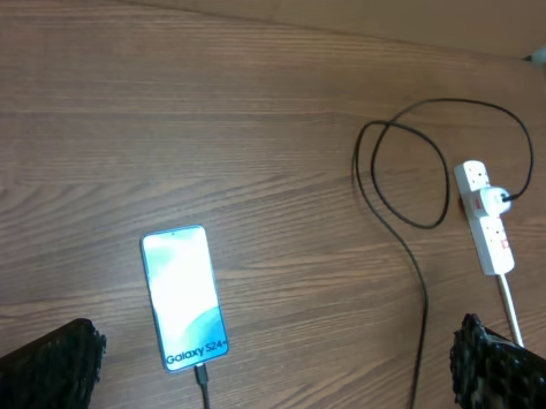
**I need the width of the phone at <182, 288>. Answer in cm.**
Around 7cm, I'd say.

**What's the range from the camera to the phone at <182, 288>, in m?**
0.44m from the camera.

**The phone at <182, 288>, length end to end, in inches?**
Roughly 6in at its longest.

